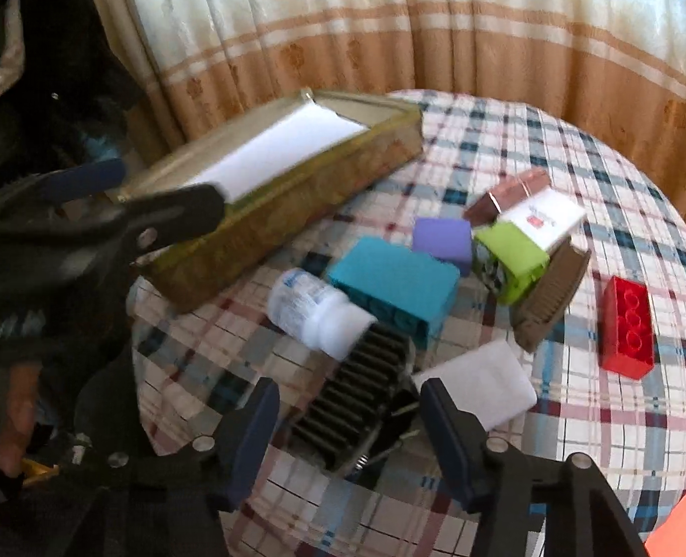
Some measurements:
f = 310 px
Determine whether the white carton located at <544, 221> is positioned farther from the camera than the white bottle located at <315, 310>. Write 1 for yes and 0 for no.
1
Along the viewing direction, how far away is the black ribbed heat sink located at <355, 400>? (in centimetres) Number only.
10
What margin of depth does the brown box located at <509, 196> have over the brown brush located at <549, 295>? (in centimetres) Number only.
3
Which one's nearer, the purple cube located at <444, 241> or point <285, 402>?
point <285, 402>
